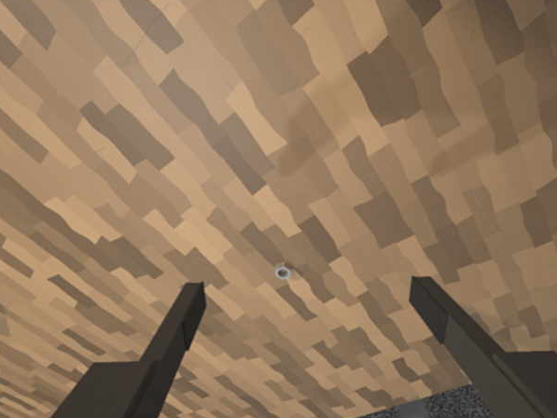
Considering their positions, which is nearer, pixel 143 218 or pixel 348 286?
pixel 143 218

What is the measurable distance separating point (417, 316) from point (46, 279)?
0.355m

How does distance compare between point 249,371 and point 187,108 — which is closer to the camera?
point 187,108

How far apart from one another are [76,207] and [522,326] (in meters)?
0.412

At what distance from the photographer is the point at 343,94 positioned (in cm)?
17.8

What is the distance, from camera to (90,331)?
301mm

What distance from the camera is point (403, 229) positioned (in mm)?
221

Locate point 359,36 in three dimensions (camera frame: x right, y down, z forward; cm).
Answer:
(4.7, -9.9, 16.3)

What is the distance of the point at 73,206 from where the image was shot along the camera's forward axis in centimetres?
22.8

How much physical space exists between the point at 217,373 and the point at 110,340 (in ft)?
0.407

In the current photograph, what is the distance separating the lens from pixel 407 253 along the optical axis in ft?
0.762

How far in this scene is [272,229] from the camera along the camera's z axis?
0.747 feet

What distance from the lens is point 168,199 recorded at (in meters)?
0.220

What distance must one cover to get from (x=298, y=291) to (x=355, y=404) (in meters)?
0.200

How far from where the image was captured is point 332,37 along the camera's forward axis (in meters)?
0.163

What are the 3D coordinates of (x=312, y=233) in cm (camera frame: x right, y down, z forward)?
(2.8, 2.0, 22.8)

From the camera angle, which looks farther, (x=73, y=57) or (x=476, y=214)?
(x=476, y=214)

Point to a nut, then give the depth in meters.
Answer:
(283,273), 0.246 meters
